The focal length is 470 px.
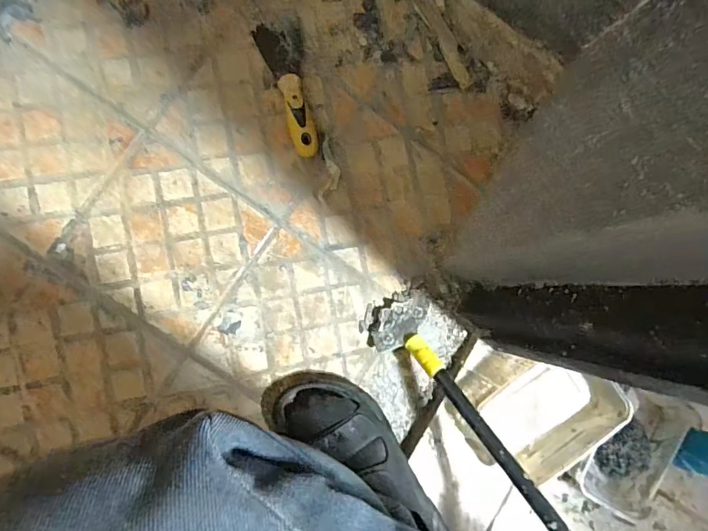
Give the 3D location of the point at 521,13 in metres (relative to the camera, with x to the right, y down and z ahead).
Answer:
(0.230, -0.348, 0.646)

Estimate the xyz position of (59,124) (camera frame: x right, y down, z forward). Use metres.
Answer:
(-0.358, -0.172, 0.571)

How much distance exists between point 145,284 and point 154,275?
16 mm

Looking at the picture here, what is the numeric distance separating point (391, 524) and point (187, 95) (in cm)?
55.3

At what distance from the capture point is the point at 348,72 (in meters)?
0.63

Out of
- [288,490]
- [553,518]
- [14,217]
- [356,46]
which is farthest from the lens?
[356,46]

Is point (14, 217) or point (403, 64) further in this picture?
point (403, 64)

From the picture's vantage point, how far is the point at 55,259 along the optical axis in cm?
56.1

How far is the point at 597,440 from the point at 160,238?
1.947 feet

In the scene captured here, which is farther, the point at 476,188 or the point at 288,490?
the point at 476,188

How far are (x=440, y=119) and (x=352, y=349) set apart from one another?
337 millimetres

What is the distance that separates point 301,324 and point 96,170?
31.4cm

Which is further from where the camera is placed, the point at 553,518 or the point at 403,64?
the point at 403,64

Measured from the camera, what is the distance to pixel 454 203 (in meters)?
0.64

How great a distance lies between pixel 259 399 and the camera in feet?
1.93

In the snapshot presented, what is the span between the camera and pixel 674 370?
0.32 m

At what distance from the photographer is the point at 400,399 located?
2.022ft

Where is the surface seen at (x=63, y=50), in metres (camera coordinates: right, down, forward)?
(-0.357, -0.264, 0.576)

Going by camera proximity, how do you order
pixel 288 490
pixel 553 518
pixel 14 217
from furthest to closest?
pixel 14 217 > pixel 553 518 > pixel 288 490

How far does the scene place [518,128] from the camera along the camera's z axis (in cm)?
65.5

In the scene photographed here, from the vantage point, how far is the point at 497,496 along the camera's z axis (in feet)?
2.00

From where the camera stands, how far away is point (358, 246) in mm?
621

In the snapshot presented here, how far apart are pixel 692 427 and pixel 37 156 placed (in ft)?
2.91
